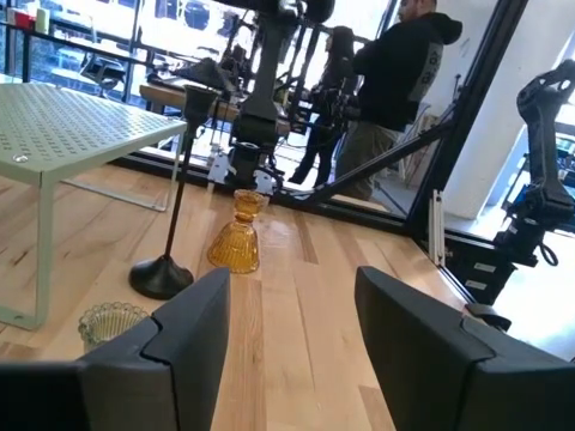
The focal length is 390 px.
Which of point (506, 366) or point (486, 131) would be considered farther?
point (486, 131)

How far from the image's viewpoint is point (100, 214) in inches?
21.47

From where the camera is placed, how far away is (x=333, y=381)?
0.37m

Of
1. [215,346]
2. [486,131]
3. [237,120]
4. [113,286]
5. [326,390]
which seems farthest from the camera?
[486,131]

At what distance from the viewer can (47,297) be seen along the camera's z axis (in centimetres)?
31.3

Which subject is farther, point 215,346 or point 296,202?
point 296,202

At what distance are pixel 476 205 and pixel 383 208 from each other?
3.31 m

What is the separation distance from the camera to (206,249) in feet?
1.77

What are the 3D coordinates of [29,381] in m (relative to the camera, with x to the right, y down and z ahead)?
(-0.024, 0.015, 0.033)

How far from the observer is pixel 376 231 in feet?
2.74

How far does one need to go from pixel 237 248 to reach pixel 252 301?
81 millimetres

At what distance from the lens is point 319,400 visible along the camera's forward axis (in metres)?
0.34

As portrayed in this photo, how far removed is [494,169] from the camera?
368.0 cm

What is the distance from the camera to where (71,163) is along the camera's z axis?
29.2cm

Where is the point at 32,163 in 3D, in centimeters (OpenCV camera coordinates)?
(-18.6, -3.8, 27.0)

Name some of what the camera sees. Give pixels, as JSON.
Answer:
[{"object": "person", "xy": [400, 72]}]

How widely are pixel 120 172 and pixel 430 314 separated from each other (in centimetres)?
75.0

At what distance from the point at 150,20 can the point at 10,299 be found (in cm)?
340.5
